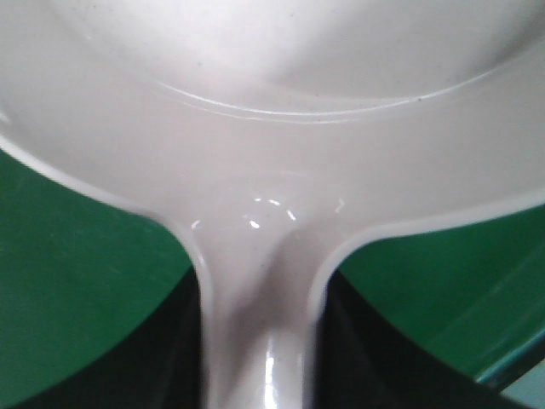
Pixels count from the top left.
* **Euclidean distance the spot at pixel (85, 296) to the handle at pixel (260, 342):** 16.1 centimetres
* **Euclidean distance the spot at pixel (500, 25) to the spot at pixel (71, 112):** 12.5 centimetres
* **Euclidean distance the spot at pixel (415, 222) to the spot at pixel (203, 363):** 6.6 centimetres
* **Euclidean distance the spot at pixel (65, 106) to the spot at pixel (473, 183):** 11.0 centimetres
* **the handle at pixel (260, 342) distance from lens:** 9.8 centimetres
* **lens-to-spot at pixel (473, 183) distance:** 10.8 centimetres
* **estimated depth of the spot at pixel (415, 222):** 11.0 centimetres
